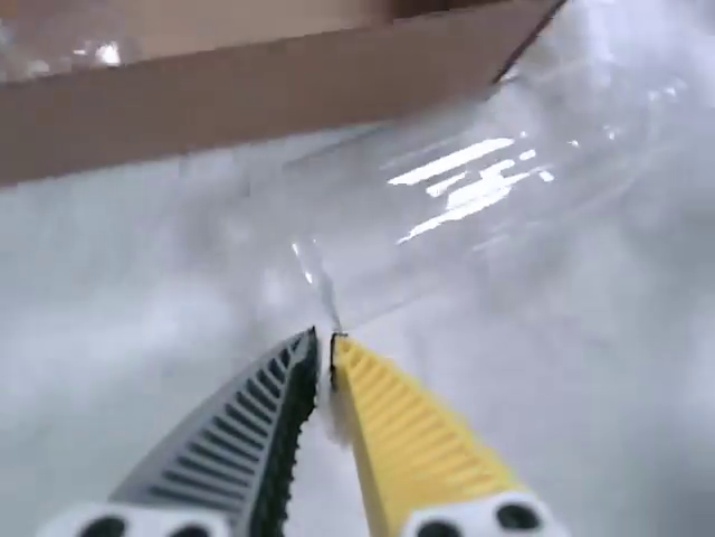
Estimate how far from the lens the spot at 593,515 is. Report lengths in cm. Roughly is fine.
17 cm

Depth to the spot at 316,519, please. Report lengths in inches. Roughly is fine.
6 in

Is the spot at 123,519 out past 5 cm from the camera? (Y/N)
Y

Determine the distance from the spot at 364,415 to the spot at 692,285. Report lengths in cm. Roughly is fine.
15 cm

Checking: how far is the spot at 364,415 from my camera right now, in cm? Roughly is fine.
11 cm

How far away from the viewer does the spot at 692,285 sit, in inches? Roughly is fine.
7 in

